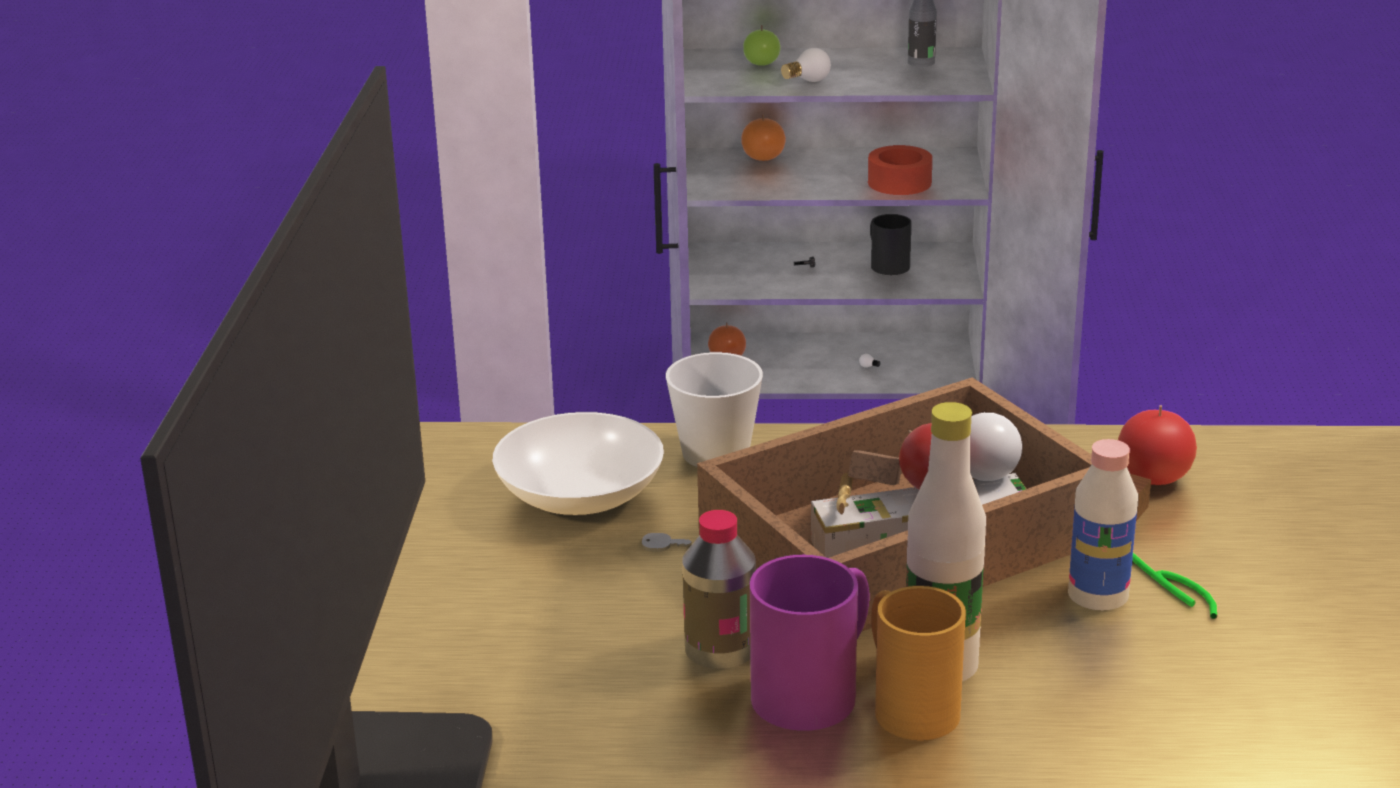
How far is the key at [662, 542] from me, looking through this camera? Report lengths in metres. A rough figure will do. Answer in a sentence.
In camera coordinates, the key at [662, 542] has a depth of 1.8 m.
